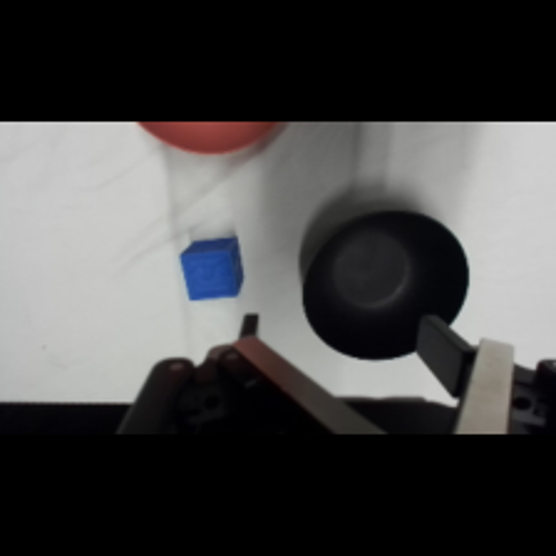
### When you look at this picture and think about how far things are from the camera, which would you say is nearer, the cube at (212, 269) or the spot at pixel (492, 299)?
the cube at (212, 269)

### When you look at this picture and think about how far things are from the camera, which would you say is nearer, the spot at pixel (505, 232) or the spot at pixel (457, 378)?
the spot at pixel (457, 378)

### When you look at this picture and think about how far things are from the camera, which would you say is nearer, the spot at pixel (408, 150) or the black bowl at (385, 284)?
the spot at pixel (408, 150)

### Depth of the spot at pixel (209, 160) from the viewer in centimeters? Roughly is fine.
33 centimetres

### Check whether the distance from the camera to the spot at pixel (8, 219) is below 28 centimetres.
no

